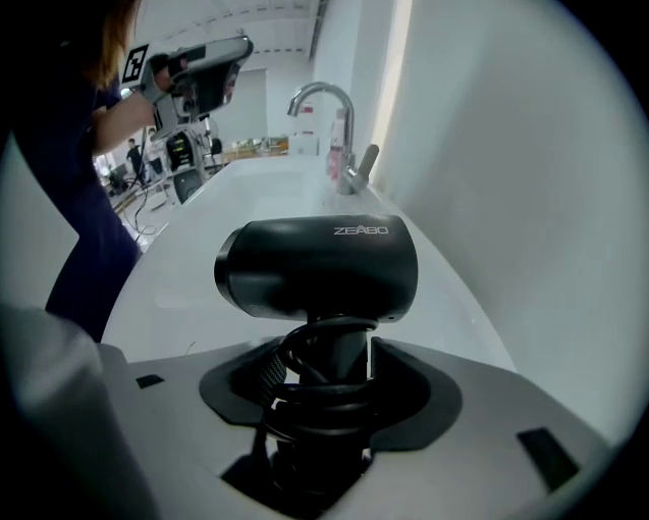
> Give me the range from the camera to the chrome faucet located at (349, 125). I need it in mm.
328 millimetres
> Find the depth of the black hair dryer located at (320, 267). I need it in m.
0.092 metres
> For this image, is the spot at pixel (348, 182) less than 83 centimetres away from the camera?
yes
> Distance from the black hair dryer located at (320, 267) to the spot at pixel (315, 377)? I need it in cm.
6.8 centimetres
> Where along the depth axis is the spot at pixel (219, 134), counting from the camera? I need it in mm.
2208 millimetres
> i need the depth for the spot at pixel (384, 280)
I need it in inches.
3.5 inches
